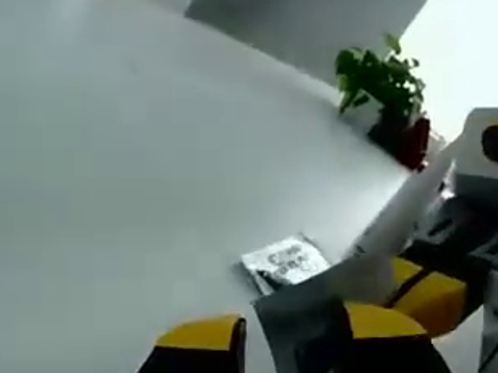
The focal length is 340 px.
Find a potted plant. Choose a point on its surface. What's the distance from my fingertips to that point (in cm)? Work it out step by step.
Where the fingertips would meet: at (275, 281), depth ≈ 12.4 cm
Potted plant: at (375, 83), depth ≈ 111.7 cm
Forward = object depth − fingertip depth = 111.7 − 12.4 = 99.3 cm
Right of the fingertips ≈ 31.6 cm
Down from the fingertips ≈ -27.3 cm
Distance = √(forward² + right² + down²) = √(99.3² + 31.6² + (-27.3)²) = 107.7 cm
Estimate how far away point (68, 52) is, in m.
0.367
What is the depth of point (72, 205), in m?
0.196
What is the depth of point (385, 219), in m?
0.313
